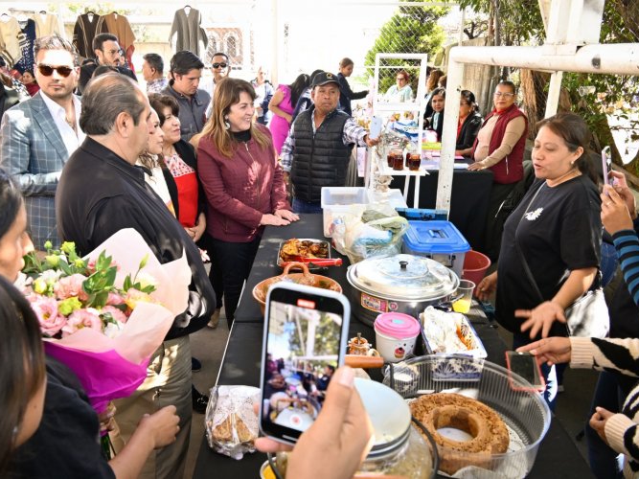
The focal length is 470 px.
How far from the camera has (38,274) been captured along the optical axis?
55.4 inches

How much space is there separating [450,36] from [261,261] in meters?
10.2

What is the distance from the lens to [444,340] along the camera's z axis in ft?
5.48

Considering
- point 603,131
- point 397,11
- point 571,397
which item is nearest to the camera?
point 571,397

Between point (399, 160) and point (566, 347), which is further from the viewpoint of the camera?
point (399, 160)

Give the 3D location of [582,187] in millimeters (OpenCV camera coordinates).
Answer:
(1233, -245, 2235)

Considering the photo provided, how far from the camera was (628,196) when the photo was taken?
205 centimetres

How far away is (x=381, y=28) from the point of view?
10.3 m

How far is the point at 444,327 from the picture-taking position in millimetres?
1713

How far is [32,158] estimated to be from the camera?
2.79 metres

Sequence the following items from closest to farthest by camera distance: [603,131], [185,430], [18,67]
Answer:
[185,430] → [603,131] → [18,67]

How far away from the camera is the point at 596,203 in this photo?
2.22 meters

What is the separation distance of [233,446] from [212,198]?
2146 millimetres

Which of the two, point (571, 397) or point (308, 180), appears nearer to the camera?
point (571, 397)

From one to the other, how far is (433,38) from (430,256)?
1059cm

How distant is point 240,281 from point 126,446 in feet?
7.04

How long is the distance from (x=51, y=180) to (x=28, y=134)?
319 millimetres

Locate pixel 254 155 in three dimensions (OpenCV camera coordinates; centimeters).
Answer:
(-45, -58, 323)

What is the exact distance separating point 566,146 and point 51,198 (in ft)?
9.41

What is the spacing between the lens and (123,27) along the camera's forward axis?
7.34 meters

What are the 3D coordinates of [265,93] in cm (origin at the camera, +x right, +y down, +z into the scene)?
(-81, -220, 704)

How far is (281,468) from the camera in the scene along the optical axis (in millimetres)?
959

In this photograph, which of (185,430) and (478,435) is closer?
(478,435)
